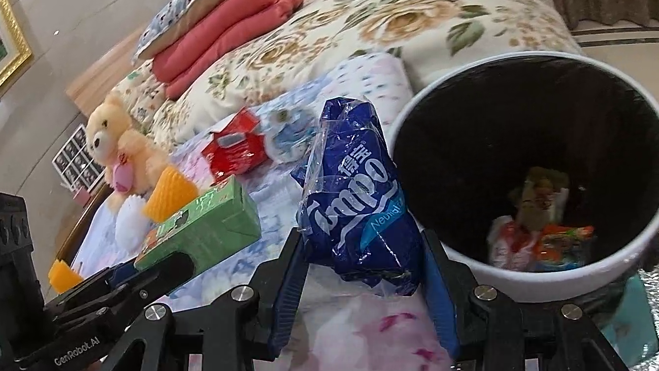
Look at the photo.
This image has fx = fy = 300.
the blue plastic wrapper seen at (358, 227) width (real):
4.2 cm
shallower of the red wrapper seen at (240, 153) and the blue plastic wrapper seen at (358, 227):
the blue plastic wrapper
